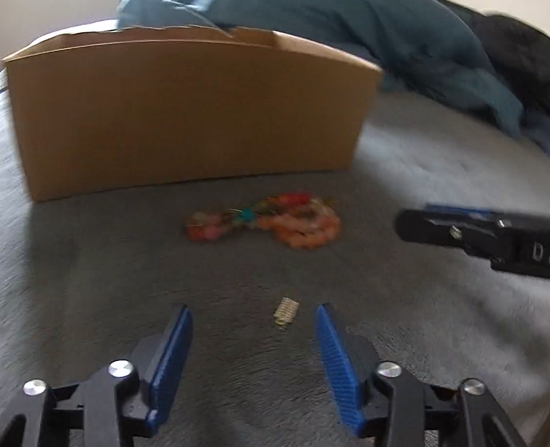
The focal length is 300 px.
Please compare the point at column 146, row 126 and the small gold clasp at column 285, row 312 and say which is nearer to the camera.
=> the small gold clasp at column 285, row 312
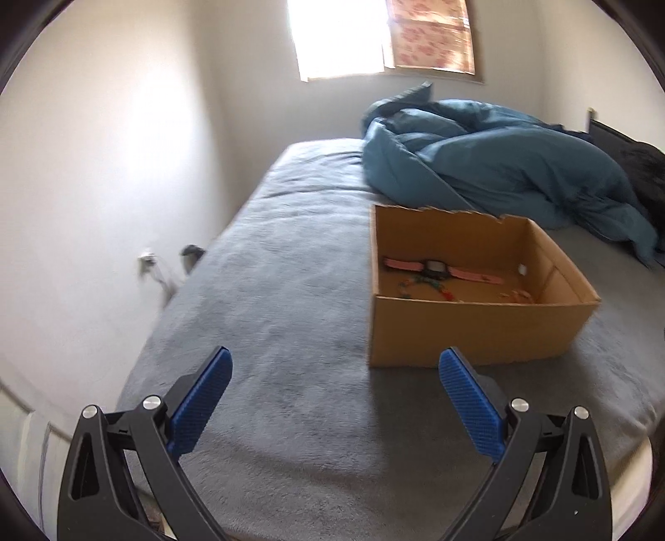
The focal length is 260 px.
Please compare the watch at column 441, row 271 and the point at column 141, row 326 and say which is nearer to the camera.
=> the watch at column 441, row 271
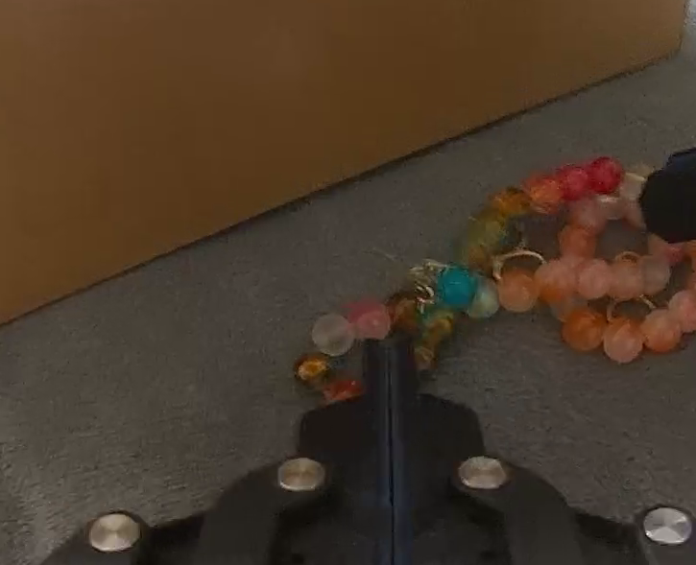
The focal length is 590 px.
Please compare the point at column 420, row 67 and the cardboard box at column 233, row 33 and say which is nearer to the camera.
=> the cardboard box at column 233, row 33
